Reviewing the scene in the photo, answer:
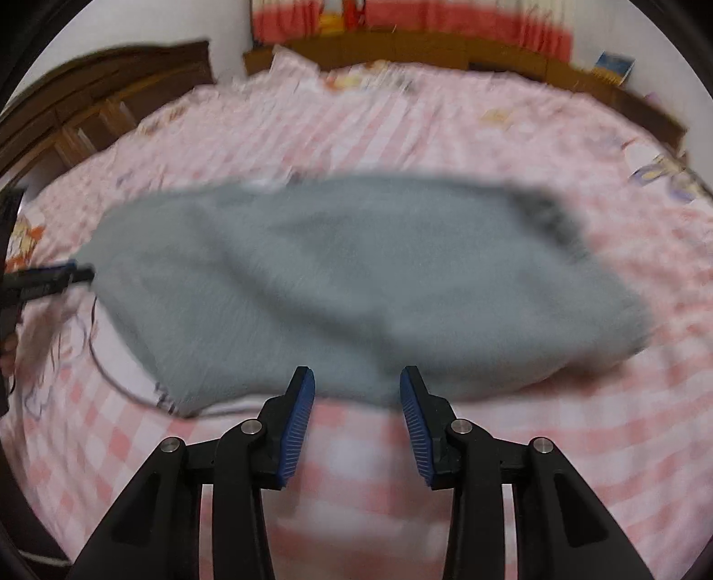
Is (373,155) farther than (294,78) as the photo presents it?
No

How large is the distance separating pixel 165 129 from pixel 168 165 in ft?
1.15

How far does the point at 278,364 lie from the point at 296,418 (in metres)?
0.05

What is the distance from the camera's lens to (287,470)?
65mm

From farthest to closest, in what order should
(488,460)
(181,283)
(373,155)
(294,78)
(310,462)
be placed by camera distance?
(294,78) > (373,155) > (181,283) > (310,462) > (488,460)

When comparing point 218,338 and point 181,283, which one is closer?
point 218,338

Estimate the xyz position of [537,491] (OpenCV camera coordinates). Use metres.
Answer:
(0.046, 0.051, 0.046)

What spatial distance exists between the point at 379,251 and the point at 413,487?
5.29 inches

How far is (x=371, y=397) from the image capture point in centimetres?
12.6

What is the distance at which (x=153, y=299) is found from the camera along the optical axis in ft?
0.55

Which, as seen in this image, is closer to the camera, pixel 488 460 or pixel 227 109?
pixel 488 460

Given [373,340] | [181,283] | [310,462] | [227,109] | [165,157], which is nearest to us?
[310,462]

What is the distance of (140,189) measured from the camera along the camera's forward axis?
0.33m

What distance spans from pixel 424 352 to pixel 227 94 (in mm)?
1070

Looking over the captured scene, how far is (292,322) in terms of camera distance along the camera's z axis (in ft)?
0.49

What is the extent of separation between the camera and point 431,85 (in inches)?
16.15

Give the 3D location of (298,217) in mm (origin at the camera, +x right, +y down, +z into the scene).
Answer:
(-44, -56, 205)

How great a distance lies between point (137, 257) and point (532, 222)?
33.8cm

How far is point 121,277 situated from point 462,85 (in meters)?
0.65

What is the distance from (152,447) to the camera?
0.10 metres

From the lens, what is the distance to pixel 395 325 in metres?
0.14

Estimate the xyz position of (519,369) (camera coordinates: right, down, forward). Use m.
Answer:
(0.078, 0.037, 0.114)

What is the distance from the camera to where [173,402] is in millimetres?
120
